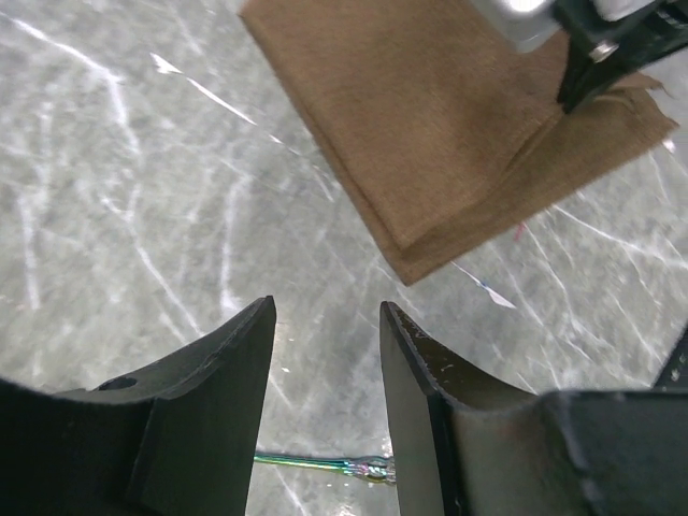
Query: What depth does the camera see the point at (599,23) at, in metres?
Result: That's 0.102 metres.
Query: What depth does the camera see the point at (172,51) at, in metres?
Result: That's 0.321 metres.
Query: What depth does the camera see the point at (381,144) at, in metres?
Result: That's 0.298 metres.
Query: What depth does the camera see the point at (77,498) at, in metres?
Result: That's 0.048 metres.
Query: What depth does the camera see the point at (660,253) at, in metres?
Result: That's 0.296 metres.
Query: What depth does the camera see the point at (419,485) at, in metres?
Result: That's 0.075 metres.
